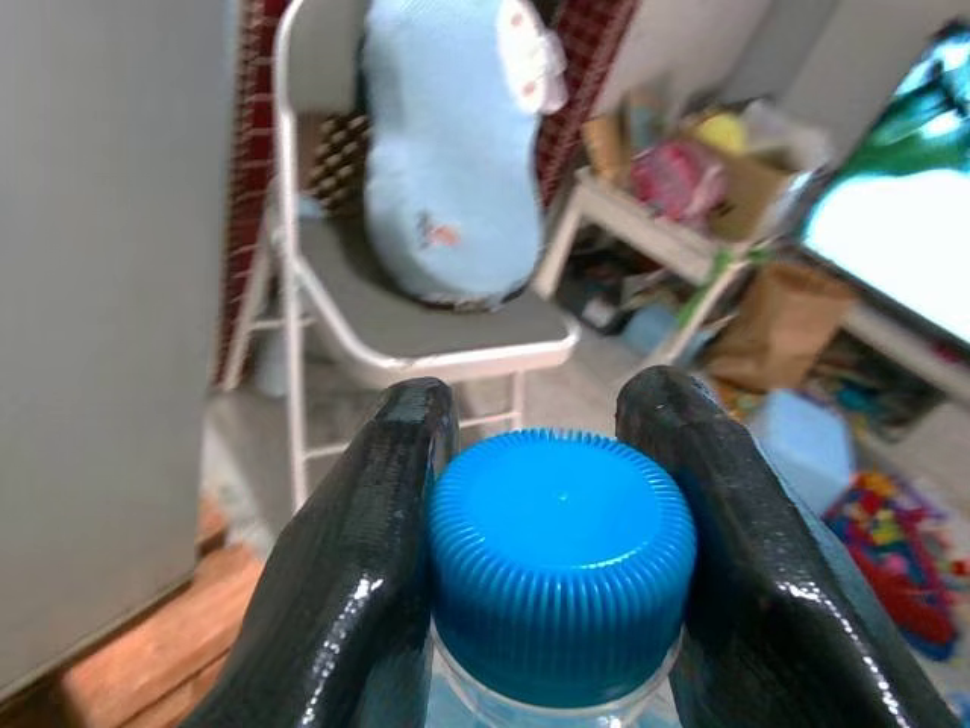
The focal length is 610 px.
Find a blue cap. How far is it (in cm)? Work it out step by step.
Pixel: (563, 560)
Edge pixels: (433, 576), (689, 584)
Size in pixels = √((689 − 433)² + (584 − 576)²) = 256 px
True size ≈ 2.7 cm
Depth = focal length × true size / size in pixels = 610 × 2.7 / 256 = 6.4 cm
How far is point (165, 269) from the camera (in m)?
0.394
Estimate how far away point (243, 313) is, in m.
1.023
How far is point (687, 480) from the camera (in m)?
0.072
